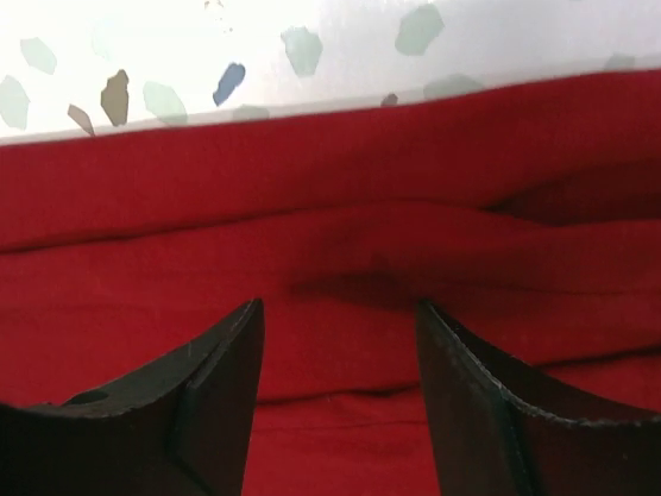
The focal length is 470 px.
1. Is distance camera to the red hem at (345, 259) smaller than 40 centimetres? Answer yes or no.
yes
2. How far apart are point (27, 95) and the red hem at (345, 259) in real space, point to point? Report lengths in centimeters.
about 13.7 centimetres
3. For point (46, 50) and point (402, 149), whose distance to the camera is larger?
point (46, 50)
